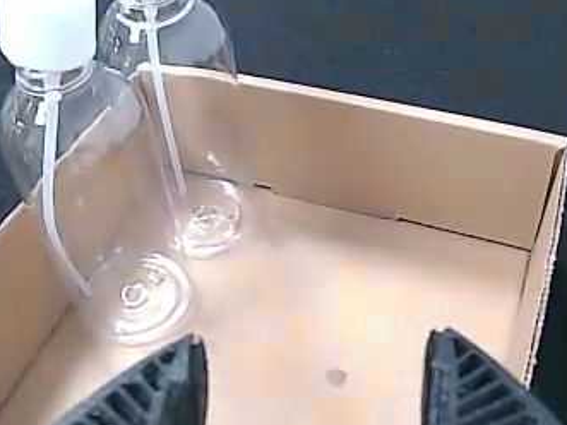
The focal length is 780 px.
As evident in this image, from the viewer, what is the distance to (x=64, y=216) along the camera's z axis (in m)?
0.212

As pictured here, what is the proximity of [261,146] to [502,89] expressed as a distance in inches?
4.42

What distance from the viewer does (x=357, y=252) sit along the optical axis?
0.876 ft

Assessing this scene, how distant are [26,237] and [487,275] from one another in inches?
5.85

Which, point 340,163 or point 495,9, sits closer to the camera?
point 340,163

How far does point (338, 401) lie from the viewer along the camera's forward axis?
23.3 cm

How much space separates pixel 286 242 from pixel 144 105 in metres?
0.081

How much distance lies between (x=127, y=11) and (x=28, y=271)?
90 millimetres

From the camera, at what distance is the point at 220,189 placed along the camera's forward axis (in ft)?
0.879

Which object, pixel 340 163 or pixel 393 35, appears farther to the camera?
pixel 393 35

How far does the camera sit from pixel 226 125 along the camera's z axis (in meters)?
0.247

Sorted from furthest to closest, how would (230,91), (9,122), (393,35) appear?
(393,35)
(230,91)
(9,122)

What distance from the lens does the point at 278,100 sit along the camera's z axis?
256 mm

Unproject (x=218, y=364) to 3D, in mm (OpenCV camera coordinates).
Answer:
(-21, 48, 245)

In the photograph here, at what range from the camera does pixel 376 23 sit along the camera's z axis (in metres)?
0.359

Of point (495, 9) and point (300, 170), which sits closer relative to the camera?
point (300, 170)

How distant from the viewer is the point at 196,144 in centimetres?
24.2

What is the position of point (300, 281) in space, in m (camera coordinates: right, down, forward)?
(0.006, 0.023, 0.262)

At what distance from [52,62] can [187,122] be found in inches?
2.35

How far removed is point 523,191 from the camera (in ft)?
0.808

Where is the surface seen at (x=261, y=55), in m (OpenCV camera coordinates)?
(-0.010, -0.071, 0.352)

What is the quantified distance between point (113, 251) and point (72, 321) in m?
0.040

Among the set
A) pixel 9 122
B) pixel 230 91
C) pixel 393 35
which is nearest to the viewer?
pixel 9 122
